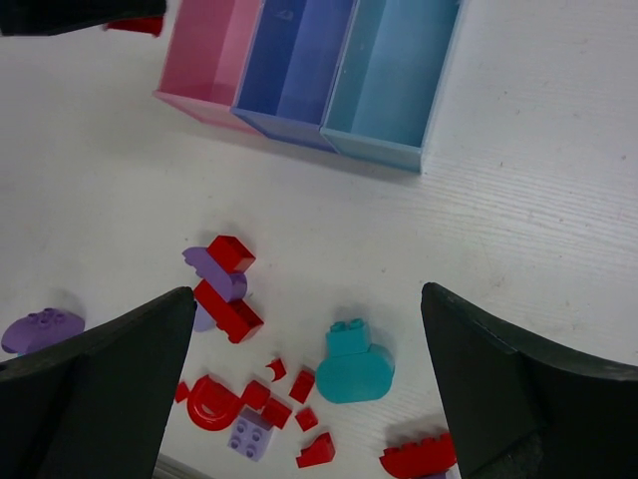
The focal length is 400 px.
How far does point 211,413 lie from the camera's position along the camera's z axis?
14.47 inches

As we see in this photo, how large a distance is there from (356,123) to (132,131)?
24.1cm

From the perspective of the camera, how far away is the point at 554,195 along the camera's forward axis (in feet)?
1.020

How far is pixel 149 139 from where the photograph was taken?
40.9 centimetres

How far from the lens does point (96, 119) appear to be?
428 mm

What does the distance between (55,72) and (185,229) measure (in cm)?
25.1

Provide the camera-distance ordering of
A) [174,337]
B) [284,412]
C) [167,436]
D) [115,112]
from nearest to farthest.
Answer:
[174,337]
[284,412]
[167,436]
[115,112]

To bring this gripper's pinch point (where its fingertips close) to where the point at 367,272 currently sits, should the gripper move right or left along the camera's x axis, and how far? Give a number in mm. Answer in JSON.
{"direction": "right", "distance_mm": 46}

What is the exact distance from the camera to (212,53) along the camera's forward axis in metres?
0.373

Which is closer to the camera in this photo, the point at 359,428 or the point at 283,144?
the point at 359,428

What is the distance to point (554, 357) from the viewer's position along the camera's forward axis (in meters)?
0.078

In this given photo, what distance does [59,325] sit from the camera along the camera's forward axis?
394 mm

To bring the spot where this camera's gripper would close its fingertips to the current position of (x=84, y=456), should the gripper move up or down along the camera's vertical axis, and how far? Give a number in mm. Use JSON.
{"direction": "down", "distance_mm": 25}

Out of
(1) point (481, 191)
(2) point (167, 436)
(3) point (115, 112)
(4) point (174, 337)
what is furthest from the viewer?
(3) point (115, 112)

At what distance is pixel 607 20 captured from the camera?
305 mm

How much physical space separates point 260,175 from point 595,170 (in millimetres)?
281

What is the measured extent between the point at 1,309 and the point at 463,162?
1.733 ft

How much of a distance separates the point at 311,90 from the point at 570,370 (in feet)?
1.117

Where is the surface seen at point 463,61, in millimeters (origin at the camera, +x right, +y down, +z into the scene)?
(121, -153, 332)

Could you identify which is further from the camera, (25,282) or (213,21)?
(25,282)

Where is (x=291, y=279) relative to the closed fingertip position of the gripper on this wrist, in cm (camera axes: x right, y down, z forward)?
(-2.2, 1.5, 21.6)

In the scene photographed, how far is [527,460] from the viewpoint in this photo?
0.075m

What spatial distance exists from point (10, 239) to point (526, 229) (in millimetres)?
546

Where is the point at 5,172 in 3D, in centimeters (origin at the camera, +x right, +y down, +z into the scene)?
(-37.2, -8.3, 45.9)

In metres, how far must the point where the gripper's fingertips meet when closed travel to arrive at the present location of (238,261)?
0.208

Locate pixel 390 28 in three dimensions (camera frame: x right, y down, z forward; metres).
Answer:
(0.061, -0.188, 0.344)

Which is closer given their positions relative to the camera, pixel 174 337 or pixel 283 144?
pixel 174 337
